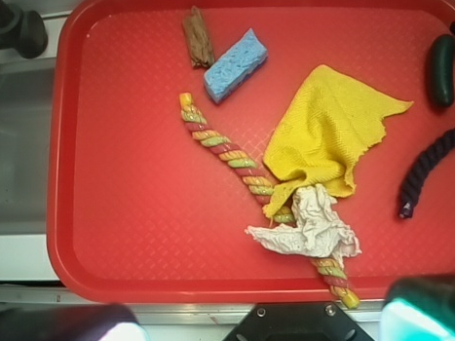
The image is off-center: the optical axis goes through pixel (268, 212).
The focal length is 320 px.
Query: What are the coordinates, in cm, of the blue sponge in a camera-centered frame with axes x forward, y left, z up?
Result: (28.3, 3.0, 13.2)
